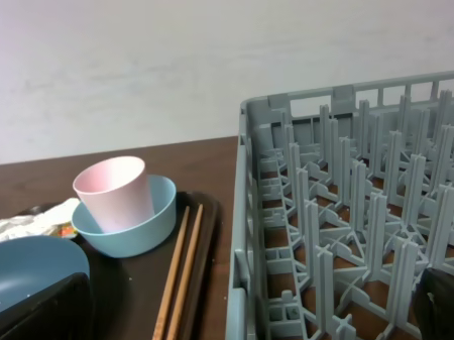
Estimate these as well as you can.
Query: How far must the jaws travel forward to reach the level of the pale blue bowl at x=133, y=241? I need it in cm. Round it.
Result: 21 cm
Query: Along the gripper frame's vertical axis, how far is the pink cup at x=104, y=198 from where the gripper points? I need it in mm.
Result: 80 mm down
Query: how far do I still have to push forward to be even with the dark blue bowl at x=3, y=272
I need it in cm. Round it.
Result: 19 cm
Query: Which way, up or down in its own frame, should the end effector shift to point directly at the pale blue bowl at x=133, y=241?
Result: down
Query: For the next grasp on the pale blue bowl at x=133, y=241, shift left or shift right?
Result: left
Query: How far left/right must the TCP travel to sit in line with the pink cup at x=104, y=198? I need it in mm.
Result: 144 mm left
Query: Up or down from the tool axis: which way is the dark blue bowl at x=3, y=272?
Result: down
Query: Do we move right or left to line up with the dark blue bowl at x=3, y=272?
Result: left
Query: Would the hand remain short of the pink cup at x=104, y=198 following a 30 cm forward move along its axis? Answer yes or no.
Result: no
